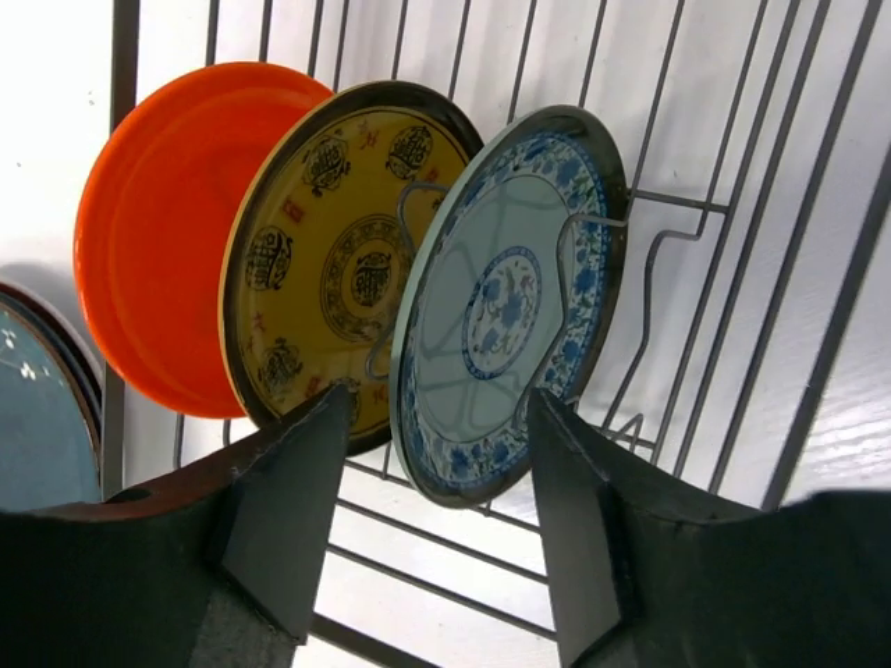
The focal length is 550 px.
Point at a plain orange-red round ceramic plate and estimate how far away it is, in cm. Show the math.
Position in the image: (171, 174)
Opposite edges: (139, 389), (228, 64)
Span in the image = sqrt((228 - 139)^2 + (389 - 64)^2) = 337 px
Physical span ≈ 12.2 cm
Distance from the camera = focal length * physical span / span in the image = 550 * 12.2 / 337 = 19.9 cm
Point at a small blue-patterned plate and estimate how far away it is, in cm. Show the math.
Position in the image: (487, 330)
Opposite edges: (446, 504), (568, 108)
Span in the image = sqrt((568 - 446)^2 + (504 - 108)^2) = 414 px
Physical span ≈ 14.1 cm
Distance from the camera = focal length * physical span / span in the image = 550 * 14.1 / 414 = 18.7 cm
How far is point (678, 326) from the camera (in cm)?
25.3
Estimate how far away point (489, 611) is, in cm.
31.3
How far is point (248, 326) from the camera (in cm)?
18.0
